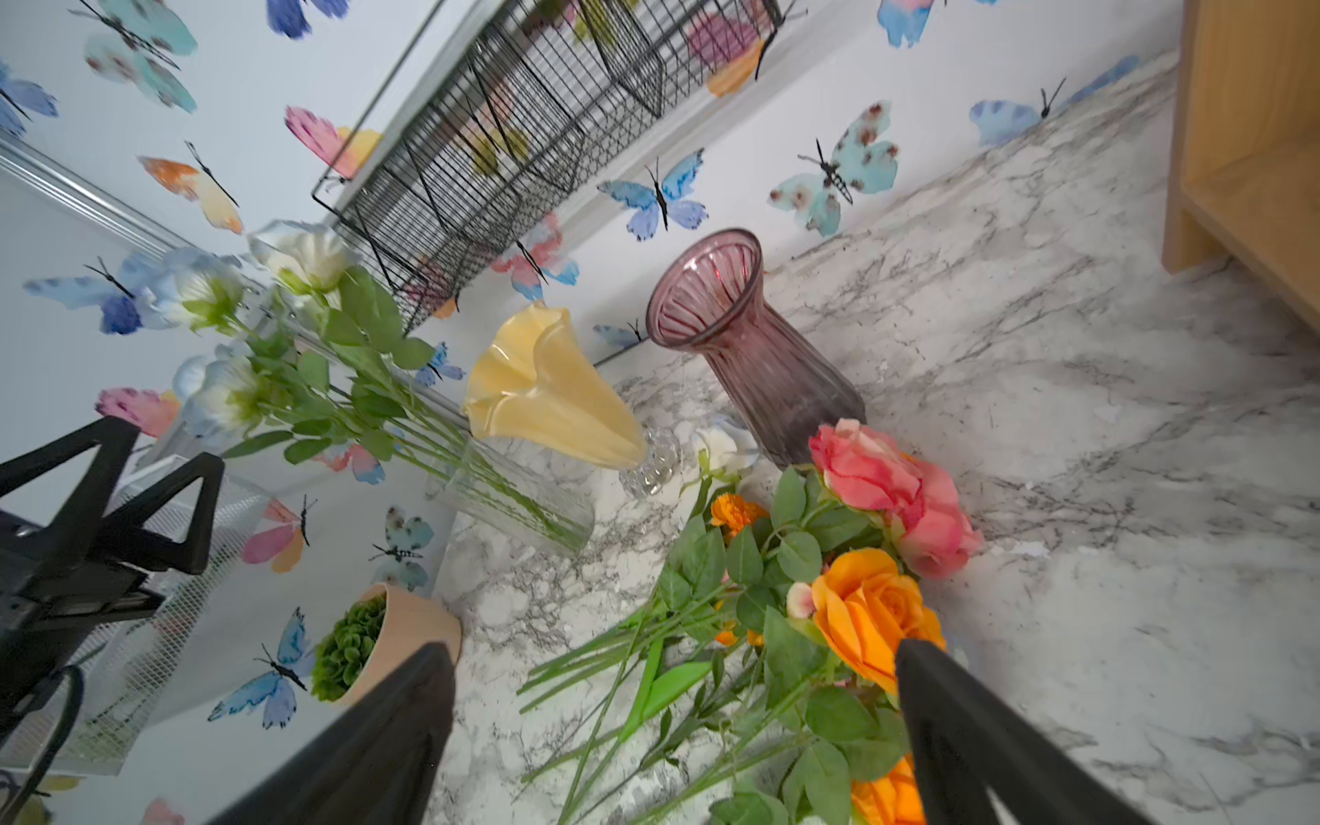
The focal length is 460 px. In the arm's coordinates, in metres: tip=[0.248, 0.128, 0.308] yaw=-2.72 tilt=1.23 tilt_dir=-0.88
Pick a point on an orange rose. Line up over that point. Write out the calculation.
Orange rose: at (870, 615)
Spot straight below the gripper: (962, 764)
Gap right in the image ~ -0.006 m
Gap up in the image ~ 0.058 m
Image right, in the arm's axes = (cos(yaw), sin(yaw)) = (cos(-2.72), sin(-2.72)) = (-0.912, -0.409)
Image up, in the arm's axes = (-sin(yaw), cos(yaw)) = (0.409, -0.912)
Move = gap right * image right + gap up * image up = -0.006 * (-0.912, -0.409) + 0.058 * (0.409, -0.912) = (0.029, -0.050) m
New position = tip + move = (0.248, 0.128) + (0.029, -0.050) = (0.277, 0.078) m
Length of the move = sqrt(0.029**2 + (-0.050)**2) = 0.058 m
Lined up already (within 0.02 m)? 0.058 >= 0.02, so no
